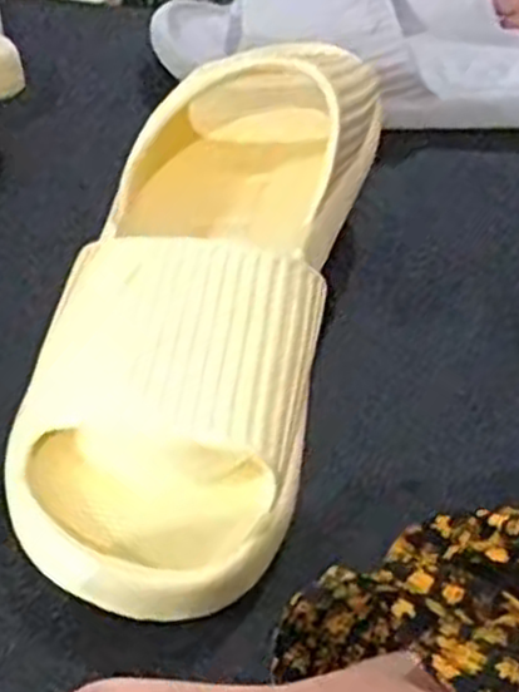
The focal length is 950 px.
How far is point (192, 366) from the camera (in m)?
0.322
